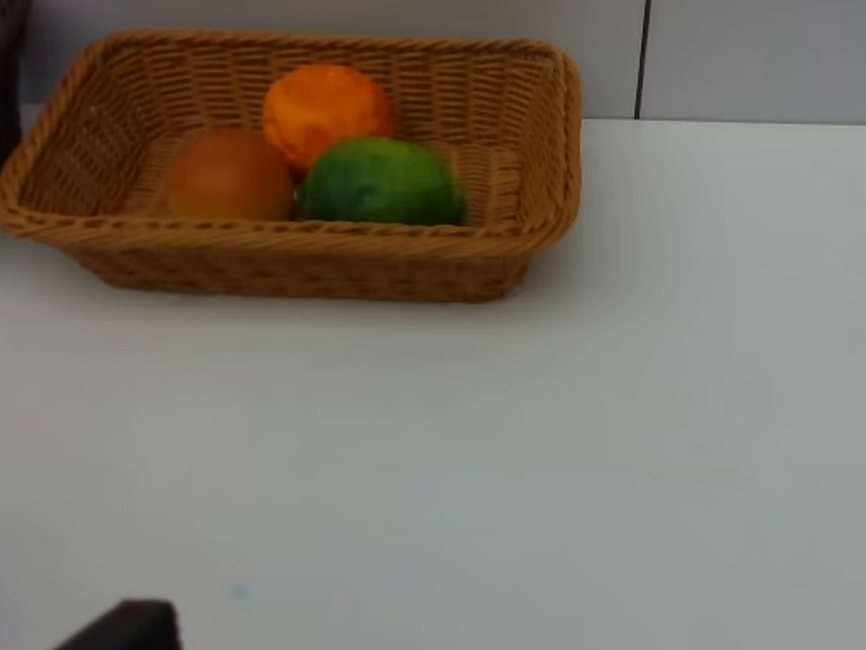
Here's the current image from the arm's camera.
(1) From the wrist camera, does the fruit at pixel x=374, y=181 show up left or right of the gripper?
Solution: left
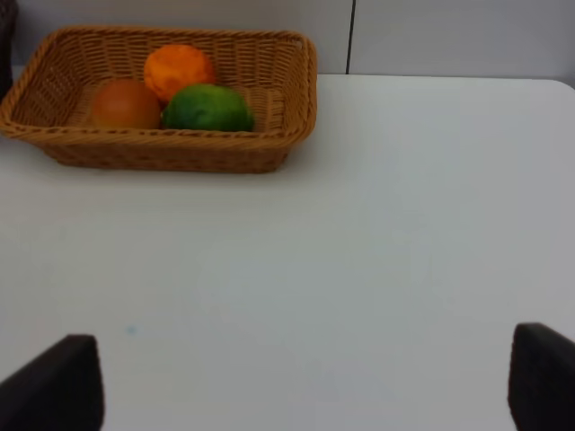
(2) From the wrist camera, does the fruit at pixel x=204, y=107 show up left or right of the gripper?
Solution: left
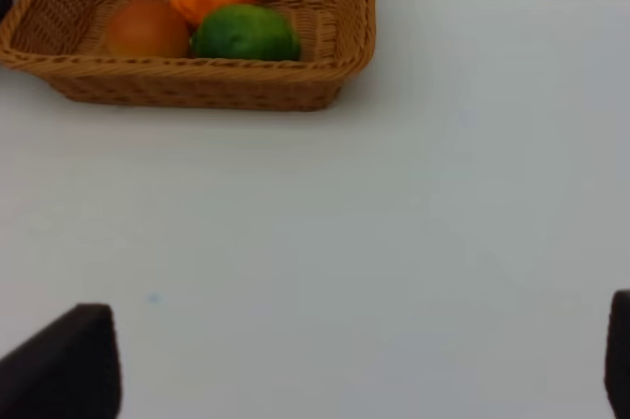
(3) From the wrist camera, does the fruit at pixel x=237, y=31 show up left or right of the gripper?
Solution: left
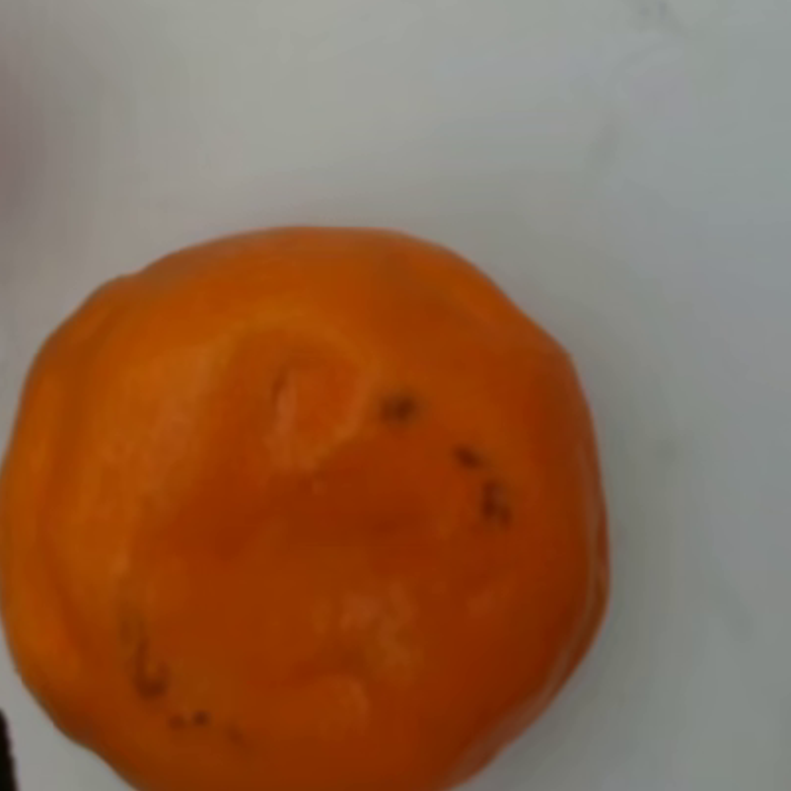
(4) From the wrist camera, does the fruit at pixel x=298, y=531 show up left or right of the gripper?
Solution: left
